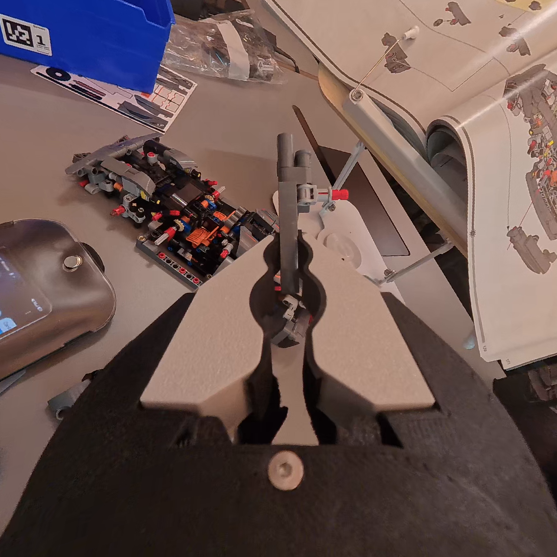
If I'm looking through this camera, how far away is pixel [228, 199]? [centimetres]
~38.3 centimetres
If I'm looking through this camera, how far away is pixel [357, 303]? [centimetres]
~9.0 centimetres
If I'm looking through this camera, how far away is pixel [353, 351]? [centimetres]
~7.5 centimetres
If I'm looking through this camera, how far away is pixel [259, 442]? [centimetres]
~25.6 centimetres
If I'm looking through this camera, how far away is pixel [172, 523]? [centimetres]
~4.6 centimetres
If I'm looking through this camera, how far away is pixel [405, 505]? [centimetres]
~4.7 centimetres
